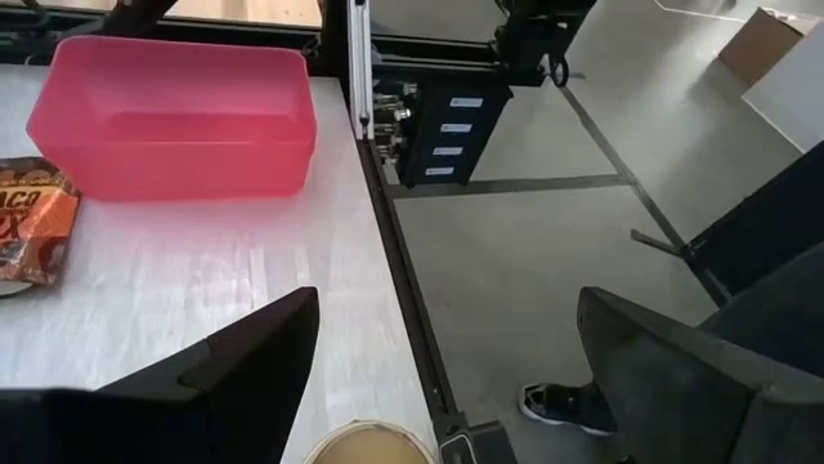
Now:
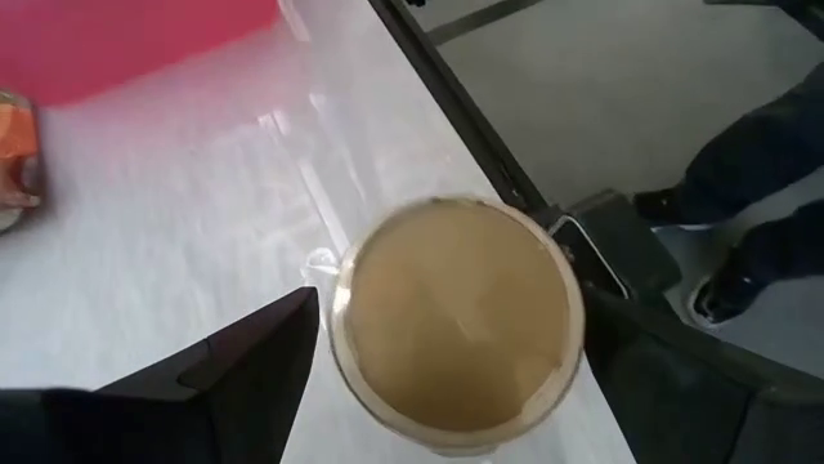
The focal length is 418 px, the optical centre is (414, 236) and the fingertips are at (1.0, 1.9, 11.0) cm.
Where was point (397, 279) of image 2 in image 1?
out of view
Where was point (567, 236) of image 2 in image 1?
[459, 447]
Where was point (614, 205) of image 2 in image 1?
[498, 437]
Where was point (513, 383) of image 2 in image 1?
out of view
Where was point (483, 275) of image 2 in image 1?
out of view
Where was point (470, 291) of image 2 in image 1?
out of view
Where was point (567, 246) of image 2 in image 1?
[458, 454]
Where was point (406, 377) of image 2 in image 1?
out of view
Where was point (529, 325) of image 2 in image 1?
out of view
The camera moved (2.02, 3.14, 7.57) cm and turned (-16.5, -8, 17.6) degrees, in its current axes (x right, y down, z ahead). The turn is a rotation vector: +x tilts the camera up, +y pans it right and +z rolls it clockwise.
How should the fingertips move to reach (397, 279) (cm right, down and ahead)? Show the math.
Same point in image 1: out of view, so can't triangulate
Estimated depth ≈ 10.2 cm
Right of the camera = (x − centre x) × depth / focal length = (397 − 414) × 10.2 / 418 = -0.4 cm
Down from the camera = (y − centre y) × depth / focal length = (279 − 236) × 10.2 / 418 = 1.0 cm
From the fingertips = (right, down, depth) − fingertips = (-0.4, 1.0, 10.2) − (1.0, 1.9, 11.0) = (-1.4, -0.9, -0.8) cm
Is that point where the fingertips would close? maybe
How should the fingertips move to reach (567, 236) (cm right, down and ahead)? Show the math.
Same point in image 1: (459, 447)
Lens distortion: small
With the camera's turn undone = (459, 447) rotated by (16.5, 8, -17.6) degrees = (553, 288)
Shift in y = 288 − 236 = 52 px
Pixels from centre = 288 − 236 = 52 px
Depth = (focal length × move down − pixels from centre × move ahead) / shift = (418 × 3.14 − 52 × 7.57) / 52 = (1312.52 − 393.64) / 52 = 918.88 / 52 = 17.7 cm
Right of the camera = (x − centre x) × depth / focal length = (567 − 414) × 17.7 / 418 = 6.5 cm
Down from the camera = (y − centre y) × depth / focal length = (236 − 236) × 17.7 / 418 = 0.0 cm
From the fingertips = (right, down, depth) − fingertips = (6.5, 0.0, 17.7) − (1.0, 1.9, 11.0) = (5.5, -1.9, 6.7) cm
Is that point where the fingertips would close? no
